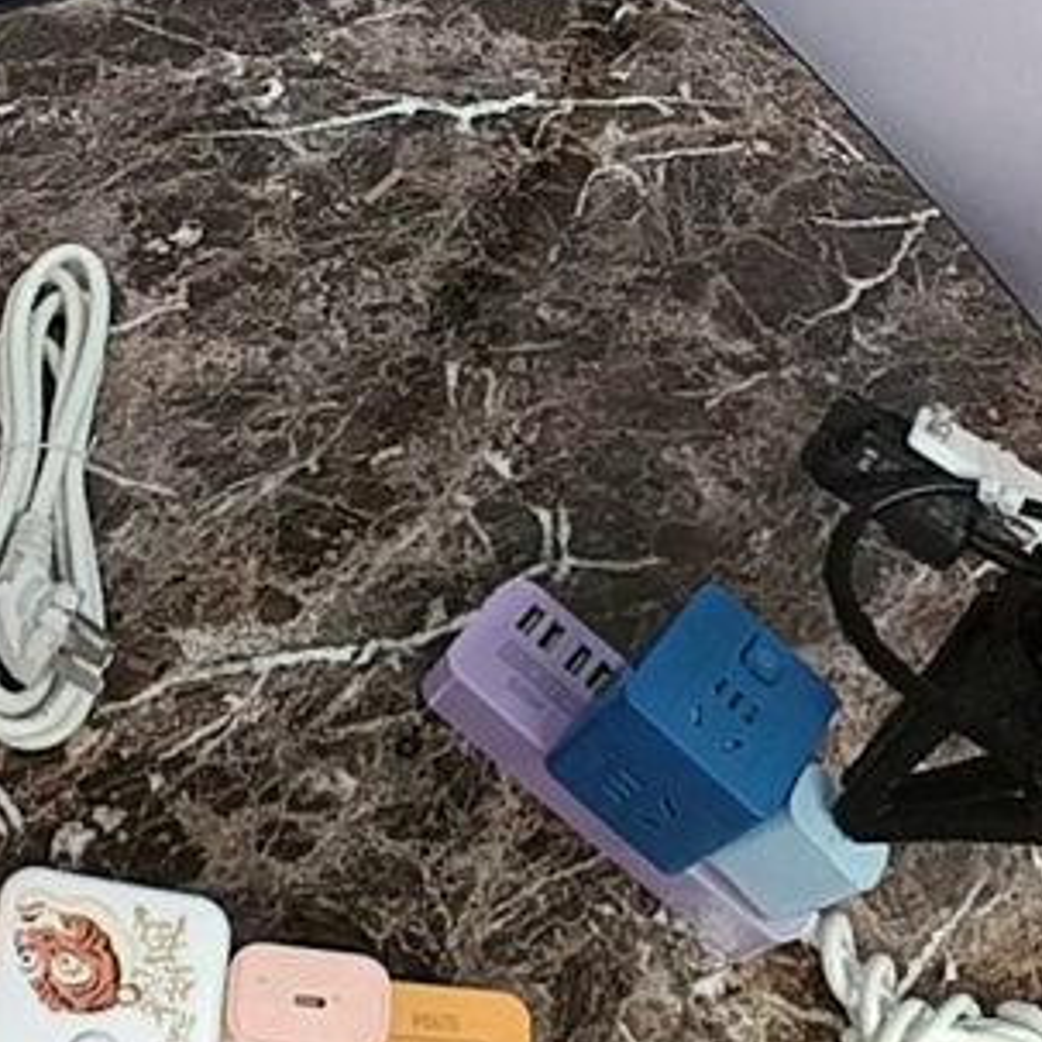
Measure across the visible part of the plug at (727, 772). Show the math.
Real size ≈ 16.1 cm
Endpoints: (504, 589), (871, 890)
Size in pixels = √((871 - 504)² + (890 - 589)²) = 475 px
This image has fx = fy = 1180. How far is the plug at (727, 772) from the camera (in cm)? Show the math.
Depth = focal length · real size / size in pixels = 1180 · 16.1 / 475 = 40.0 cm
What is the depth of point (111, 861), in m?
0.347
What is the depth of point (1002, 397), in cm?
62.9
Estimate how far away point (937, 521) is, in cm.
30.8
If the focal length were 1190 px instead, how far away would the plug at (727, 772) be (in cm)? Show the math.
Depth = focal length · real size / size in pixels = 1190 · 16.1 / 475 = 40.3 cm
